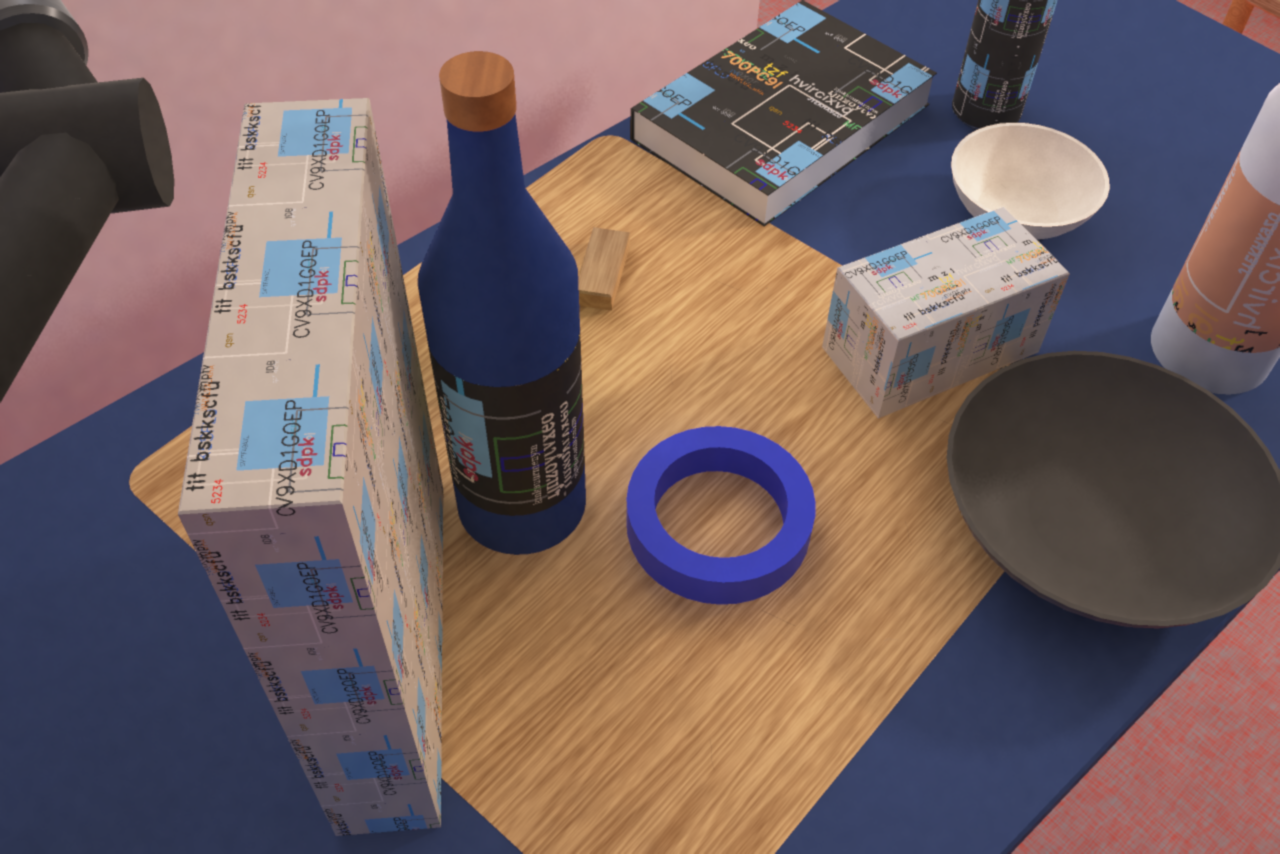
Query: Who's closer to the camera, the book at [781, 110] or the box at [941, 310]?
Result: The box is in front.
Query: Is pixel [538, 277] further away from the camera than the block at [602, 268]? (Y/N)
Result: N
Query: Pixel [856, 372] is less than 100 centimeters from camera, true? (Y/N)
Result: Y
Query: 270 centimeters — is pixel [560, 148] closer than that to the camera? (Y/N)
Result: Y
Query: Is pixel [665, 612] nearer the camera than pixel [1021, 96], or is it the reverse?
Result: Pixel [665, 612], it seems.
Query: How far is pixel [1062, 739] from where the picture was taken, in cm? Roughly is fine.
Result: Roughly 66 centimeters.
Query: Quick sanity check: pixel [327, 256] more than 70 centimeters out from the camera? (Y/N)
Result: N
